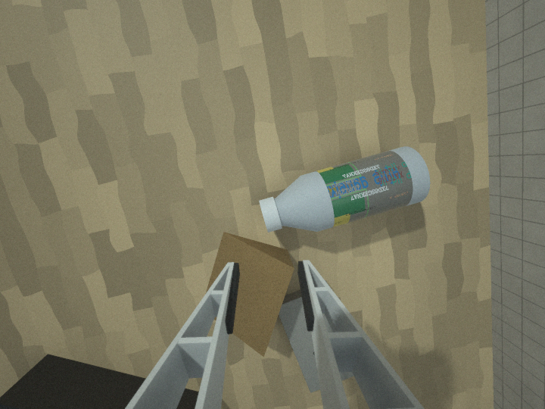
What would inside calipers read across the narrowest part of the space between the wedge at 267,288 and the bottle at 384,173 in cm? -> 2.0 centimeters
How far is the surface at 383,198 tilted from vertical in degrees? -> 74°
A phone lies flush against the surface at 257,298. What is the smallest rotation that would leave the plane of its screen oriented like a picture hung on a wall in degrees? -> 56°
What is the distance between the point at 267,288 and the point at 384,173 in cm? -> 14.2 centimeters
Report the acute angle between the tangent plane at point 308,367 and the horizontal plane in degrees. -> 0°
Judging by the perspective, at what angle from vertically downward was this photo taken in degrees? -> 10°
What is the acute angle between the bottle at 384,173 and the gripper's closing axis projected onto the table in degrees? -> 14°
